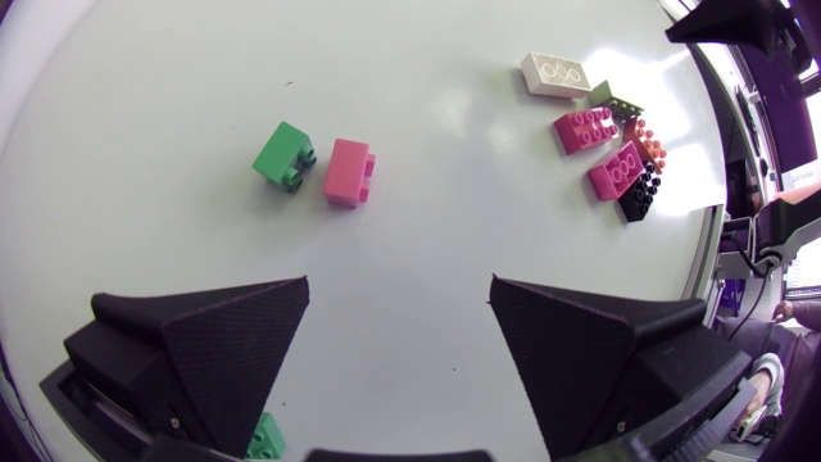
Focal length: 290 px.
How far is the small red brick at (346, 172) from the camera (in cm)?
15.2
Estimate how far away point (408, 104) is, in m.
0.195
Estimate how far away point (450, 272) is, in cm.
18.3
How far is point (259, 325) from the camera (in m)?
0.072
